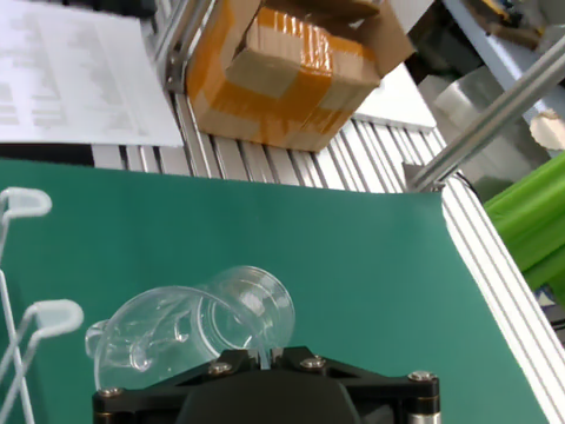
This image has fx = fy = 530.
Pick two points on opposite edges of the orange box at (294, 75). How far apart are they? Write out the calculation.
Physical size: about 25.6 cm
Opposite edges: (187, 75), (384, 75)
Size in pixels = 384 - 187 = 197 px
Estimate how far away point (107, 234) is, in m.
0.52
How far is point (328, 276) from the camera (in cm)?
63.6
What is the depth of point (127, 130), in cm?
61.4
